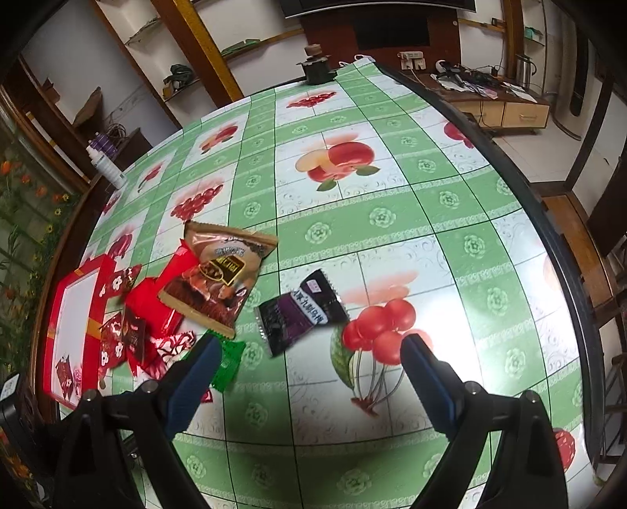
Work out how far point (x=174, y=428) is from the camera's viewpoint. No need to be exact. ~0.06 metres
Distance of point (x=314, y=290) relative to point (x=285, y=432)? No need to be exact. ~0.11 metres
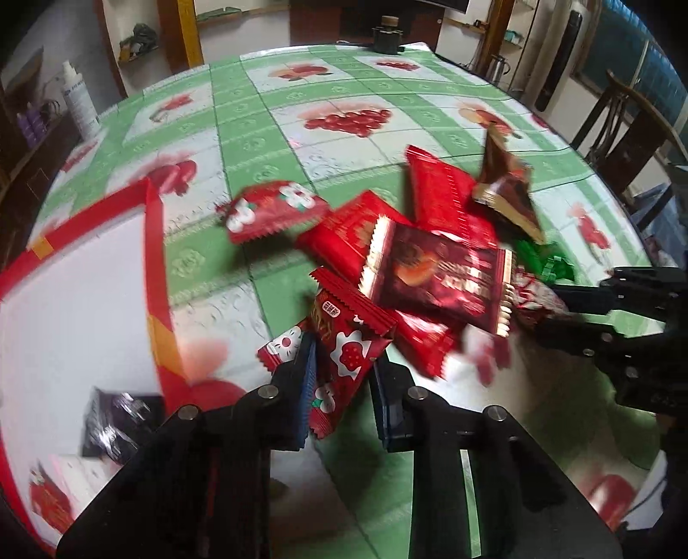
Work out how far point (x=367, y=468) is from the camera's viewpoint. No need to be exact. ~0.10 metres
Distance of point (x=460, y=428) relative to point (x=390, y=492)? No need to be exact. ~0.07 metres
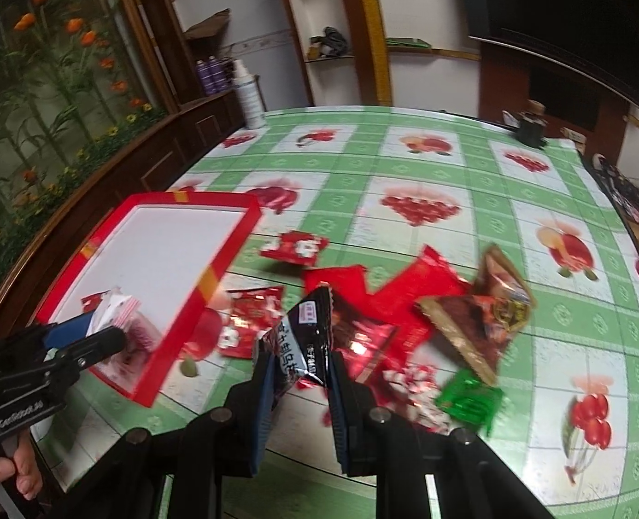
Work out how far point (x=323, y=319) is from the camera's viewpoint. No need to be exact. ~0.12 metres
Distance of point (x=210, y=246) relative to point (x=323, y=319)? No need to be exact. ~0.24 metres
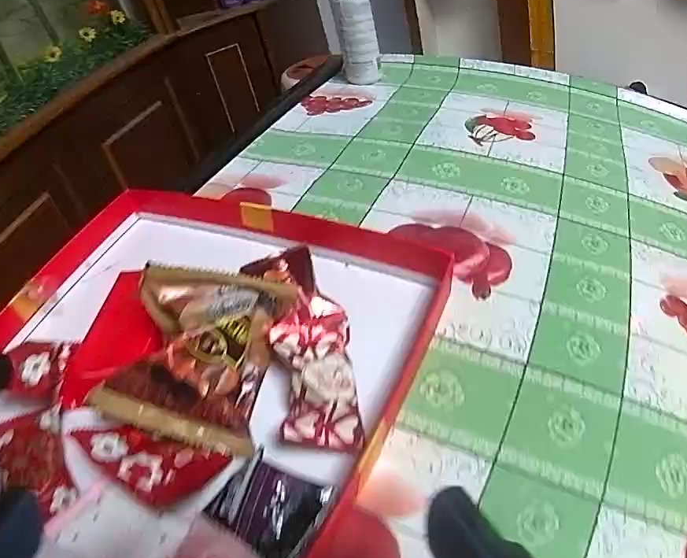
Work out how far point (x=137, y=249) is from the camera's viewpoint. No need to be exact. ~0.35 metres
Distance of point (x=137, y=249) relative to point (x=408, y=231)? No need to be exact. ~0.20 metres
